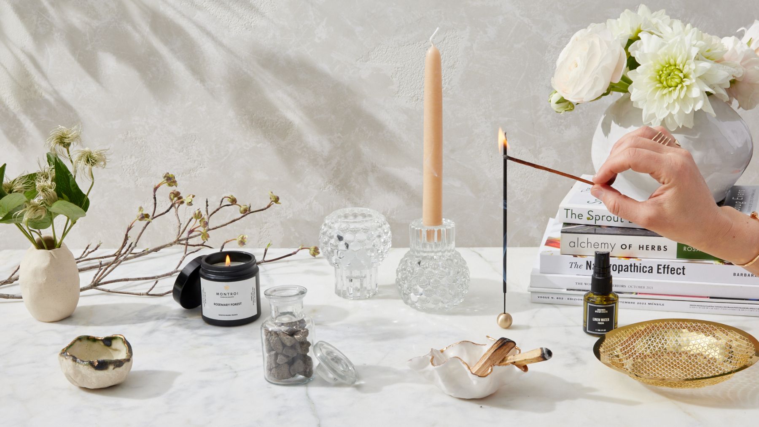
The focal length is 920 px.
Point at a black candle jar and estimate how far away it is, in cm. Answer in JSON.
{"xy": [222, 288], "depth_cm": 104.6}
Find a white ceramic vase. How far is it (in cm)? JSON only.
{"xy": [701, 139], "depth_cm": 105.5}
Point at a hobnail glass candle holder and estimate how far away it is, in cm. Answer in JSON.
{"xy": [432, 268], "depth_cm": 109.2}
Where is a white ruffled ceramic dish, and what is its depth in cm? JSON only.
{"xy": [460, 371], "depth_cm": 88.4}
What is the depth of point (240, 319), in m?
1.06
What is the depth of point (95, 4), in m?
1.41
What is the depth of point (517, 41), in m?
1.39
